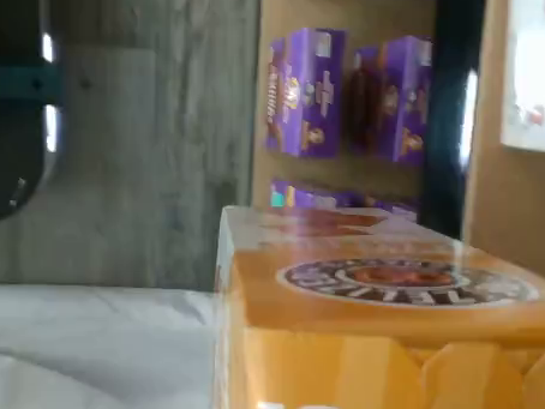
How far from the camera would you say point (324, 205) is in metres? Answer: 0.814m
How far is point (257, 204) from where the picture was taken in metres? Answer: 1.016m
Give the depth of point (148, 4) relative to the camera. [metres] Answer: 1.016m
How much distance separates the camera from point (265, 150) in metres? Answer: 1.004m
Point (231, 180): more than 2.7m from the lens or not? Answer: no
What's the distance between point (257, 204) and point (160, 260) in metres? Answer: 0.175m
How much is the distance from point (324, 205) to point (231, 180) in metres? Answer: 0.286m
